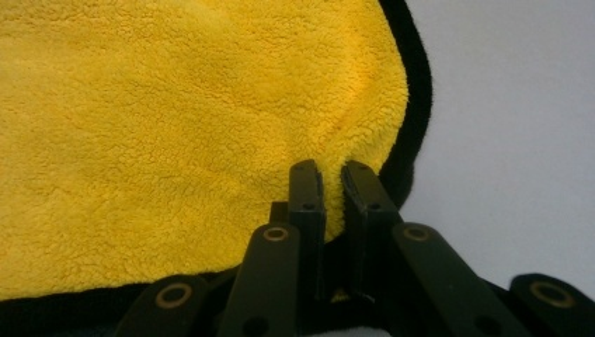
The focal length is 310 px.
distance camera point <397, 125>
Maybe 10.3 cm.

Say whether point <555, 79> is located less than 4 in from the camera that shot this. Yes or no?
No

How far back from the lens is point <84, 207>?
Roughly 8.7 cm.

